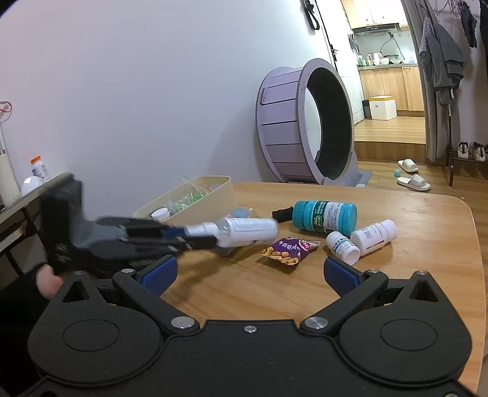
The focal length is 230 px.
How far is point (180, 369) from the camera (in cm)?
4.0
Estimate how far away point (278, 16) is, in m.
1.354
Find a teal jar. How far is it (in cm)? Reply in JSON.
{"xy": [322, 216], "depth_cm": 30.3}
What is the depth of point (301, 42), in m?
1.593
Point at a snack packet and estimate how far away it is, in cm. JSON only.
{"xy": [290, 251], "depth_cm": 28.9}
